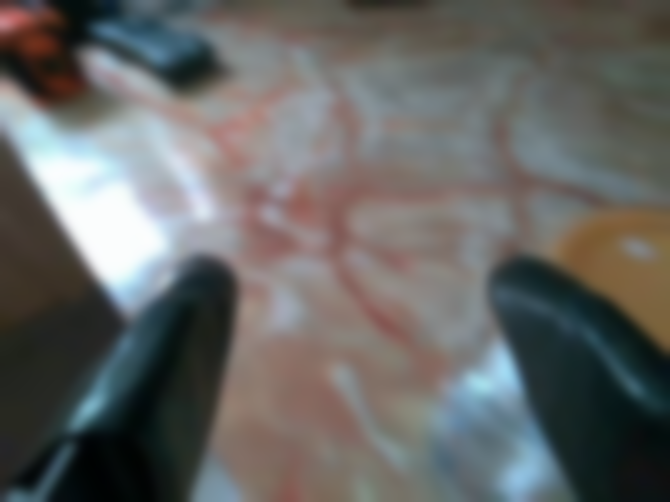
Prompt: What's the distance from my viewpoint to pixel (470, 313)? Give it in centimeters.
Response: 29.8 centimeters

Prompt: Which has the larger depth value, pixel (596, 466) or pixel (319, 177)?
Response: pixel (319, 177)

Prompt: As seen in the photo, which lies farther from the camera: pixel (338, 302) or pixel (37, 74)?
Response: pixel (37, 74)

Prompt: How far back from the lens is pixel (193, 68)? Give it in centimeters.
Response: 54.8 centimeters

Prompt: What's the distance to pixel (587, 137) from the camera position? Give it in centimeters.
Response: 41.8 centimeters

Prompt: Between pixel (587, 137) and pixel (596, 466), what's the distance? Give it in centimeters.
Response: 43.2 centimeters

